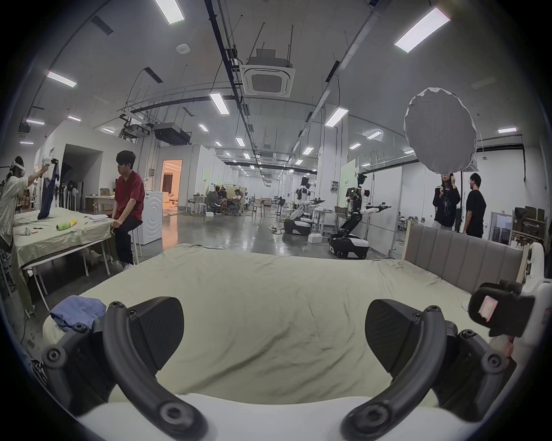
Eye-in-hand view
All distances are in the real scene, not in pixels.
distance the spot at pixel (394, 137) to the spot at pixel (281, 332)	10.14 m.
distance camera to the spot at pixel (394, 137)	6.60 m.
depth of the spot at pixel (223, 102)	3.54 m.
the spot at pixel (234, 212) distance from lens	7.04 m.
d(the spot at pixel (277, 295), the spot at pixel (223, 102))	4.83 m.
